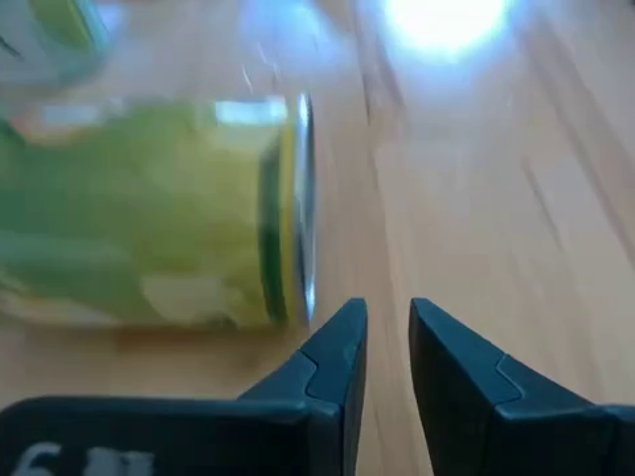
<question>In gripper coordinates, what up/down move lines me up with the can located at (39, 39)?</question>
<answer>7.8 cm up</answer>
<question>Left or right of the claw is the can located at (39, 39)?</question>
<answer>Left</answer>
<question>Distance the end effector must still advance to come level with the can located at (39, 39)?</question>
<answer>12.5 cm</answer>
